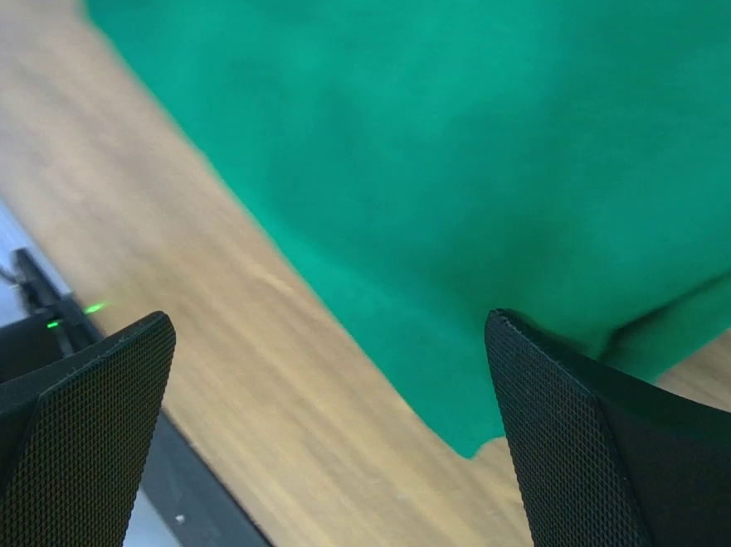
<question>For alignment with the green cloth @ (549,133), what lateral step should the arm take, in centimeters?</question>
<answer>Right by 5.7 cm.</answer>
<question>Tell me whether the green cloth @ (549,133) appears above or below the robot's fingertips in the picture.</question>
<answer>Above.</answer>
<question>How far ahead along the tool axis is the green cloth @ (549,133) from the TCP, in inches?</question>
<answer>1.2 in.</answer>
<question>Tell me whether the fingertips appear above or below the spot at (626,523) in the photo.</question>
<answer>Above.</answer>
